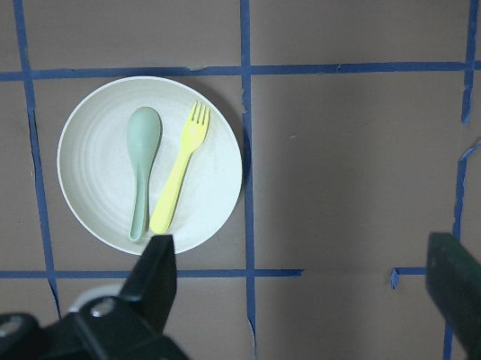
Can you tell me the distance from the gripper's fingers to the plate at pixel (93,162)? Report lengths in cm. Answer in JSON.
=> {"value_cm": 37}
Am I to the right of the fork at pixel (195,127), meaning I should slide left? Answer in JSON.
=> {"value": true}
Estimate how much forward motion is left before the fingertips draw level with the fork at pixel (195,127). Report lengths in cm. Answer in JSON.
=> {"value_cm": 30}
